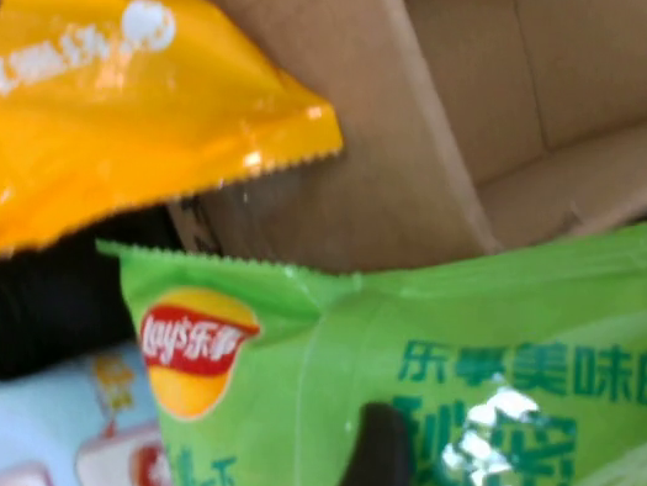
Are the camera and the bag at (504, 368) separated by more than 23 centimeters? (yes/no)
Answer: No.
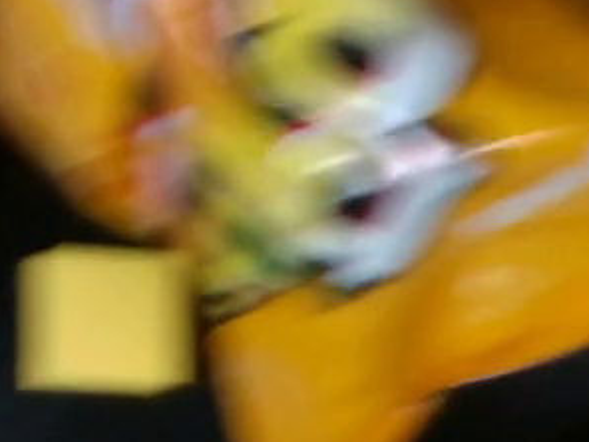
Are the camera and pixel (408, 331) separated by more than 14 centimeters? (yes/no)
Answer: Yes.
